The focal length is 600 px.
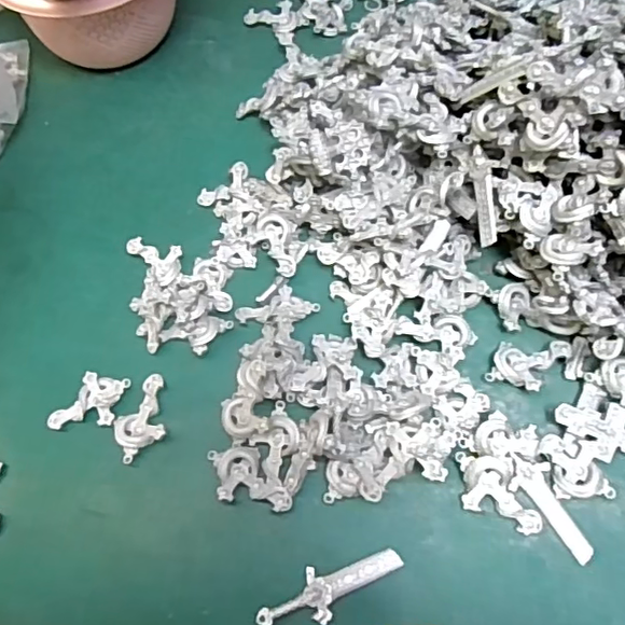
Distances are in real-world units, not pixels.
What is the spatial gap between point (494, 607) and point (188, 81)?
15.96 inches

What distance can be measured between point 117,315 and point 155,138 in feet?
0.474

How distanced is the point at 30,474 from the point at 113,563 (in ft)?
0.234

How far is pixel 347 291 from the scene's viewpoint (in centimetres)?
38.4

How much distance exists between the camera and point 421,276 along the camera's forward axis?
37.0 cm

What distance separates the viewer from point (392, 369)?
35.9 cm

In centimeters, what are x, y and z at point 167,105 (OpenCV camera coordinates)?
(-11.3, -16.2, 45.1)

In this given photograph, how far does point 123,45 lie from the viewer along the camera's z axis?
43.4 cm

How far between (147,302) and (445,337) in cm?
18.4

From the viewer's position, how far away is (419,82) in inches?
14.61

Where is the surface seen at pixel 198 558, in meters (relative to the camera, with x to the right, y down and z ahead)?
(-0.063, 0.133, 0.330)

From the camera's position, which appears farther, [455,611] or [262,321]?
[262,321]

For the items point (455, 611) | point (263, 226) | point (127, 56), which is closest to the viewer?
point (455, 611)

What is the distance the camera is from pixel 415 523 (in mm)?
335

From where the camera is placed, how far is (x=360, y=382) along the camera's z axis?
0.356 meters

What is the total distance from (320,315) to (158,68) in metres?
0.253

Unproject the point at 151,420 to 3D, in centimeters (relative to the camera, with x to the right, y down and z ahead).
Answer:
(-9.6, 6.4, 35.2)

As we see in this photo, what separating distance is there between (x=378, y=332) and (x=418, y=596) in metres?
0.139

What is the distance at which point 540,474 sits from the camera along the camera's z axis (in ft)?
1.121

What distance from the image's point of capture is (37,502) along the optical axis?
0.336 metres

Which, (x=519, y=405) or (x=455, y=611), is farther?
(x=519, y=405)

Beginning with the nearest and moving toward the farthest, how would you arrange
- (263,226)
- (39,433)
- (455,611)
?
(455,611) < (39,433) < (263,226)

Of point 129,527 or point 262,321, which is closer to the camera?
point 129,527
